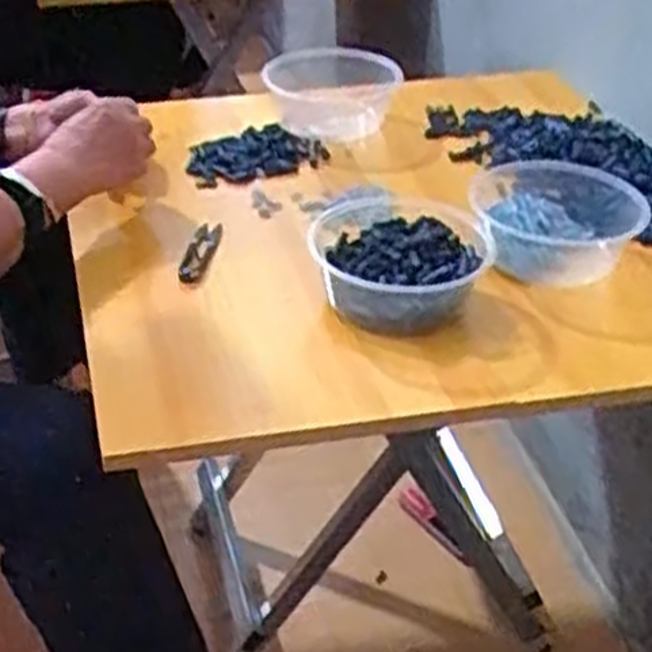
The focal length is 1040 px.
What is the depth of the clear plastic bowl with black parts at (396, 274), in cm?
88.4
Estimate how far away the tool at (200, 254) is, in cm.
96.9
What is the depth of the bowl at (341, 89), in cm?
118.3
